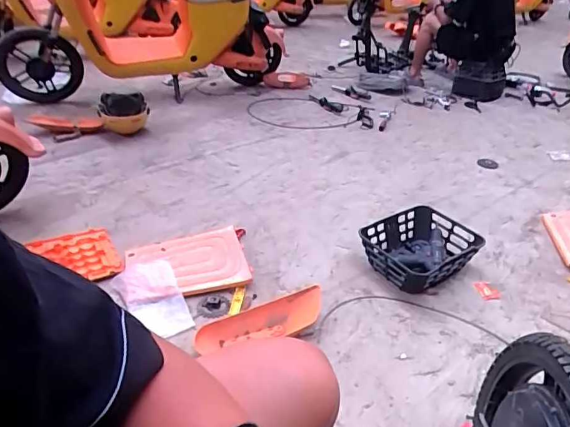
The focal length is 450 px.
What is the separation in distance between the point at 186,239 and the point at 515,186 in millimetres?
1493

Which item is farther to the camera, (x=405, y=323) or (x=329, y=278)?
(x=329, y=278)

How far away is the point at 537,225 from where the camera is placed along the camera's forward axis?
1709mm

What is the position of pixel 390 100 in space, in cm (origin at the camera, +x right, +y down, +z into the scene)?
(65.8, -70.0, 277.8)

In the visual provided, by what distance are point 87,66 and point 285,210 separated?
150.1cm

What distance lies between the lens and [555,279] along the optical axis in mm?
1444

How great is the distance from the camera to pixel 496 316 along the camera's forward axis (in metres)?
1.287

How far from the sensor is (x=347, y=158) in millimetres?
1990

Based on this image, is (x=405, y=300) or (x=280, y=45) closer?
(x=405, y=300)

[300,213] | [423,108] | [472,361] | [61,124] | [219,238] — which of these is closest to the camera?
[472,361]

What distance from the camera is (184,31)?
106.12 inches

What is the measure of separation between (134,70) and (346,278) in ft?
5.567

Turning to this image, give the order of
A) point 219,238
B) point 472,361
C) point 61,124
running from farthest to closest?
point 61,124 → point 219,238 → point 472,361

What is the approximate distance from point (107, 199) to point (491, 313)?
1375 mm

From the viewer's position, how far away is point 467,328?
4.036ft

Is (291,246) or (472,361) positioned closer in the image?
(472,361)

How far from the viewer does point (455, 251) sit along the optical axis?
4.853 feet

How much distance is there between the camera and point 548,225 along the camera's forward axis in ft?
5.524

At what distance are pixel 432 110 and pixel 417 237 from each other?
1.491 meters

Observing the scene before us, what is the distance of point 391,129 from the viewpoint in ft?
8.188

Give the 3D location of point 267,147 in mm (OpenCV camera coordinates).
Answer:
(-79, -301, 2088)

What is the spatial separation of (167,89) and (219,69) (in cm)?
35.7

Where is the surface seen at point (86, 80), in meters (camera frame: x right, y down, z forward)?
(-1.082, -0.731, 2.573)
